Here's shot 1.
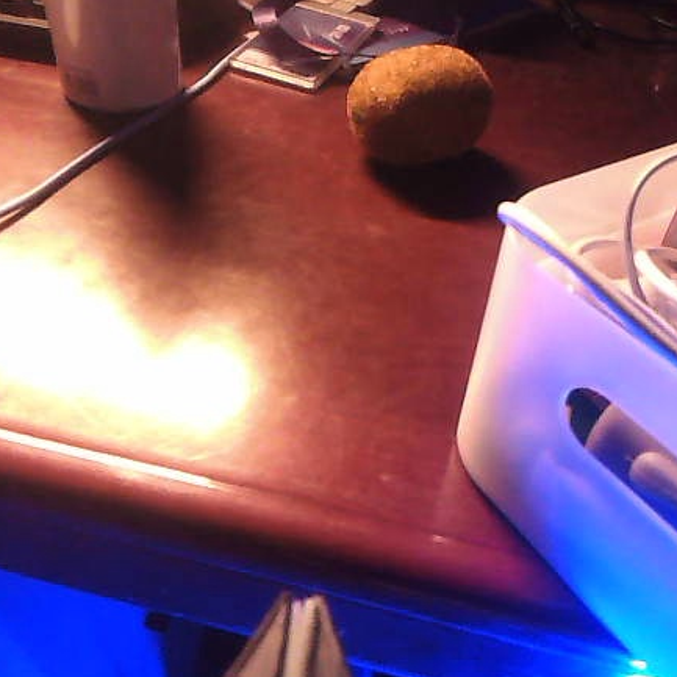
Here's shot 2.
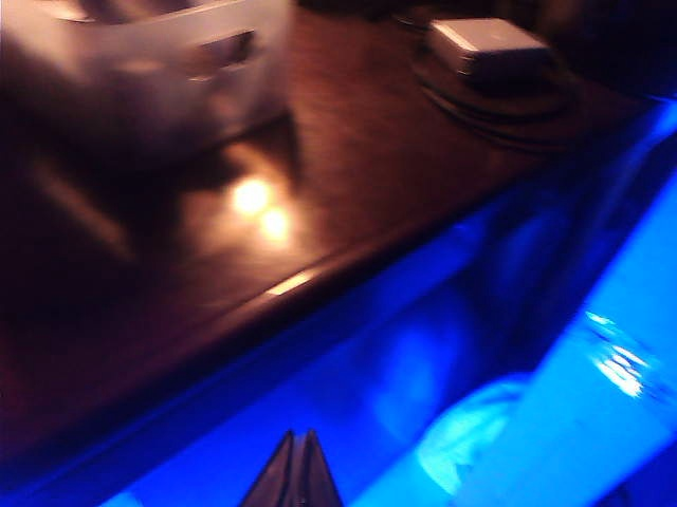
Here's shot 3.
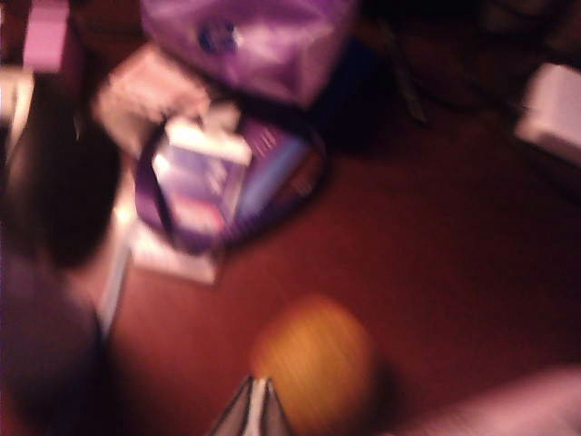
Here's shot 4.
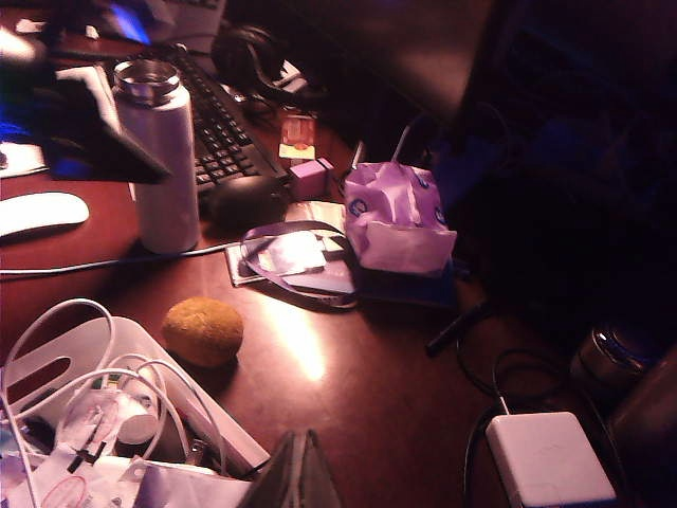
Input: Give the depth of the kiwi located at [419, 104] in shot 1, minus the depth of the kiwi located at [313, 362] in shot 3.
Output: 111 millimetres
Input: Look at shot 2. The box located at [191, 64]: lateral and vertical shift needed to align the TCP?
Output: 83 millimetres left, 29 millimetres up
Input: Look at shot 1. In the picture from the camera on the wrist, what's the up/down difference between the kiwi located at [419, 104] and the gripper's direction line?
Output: 8 millimetres up
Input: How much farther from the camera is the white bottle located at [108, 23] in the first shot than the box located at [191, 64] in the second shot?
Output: 81 millimetres
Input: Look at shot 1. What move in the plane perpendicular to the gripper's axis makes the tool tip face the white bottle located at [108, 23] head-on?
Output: 125 millimetres left, 38 millimetres up
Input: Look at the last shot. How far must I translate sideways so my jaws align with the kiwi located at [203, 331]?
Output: 119 millimetres left
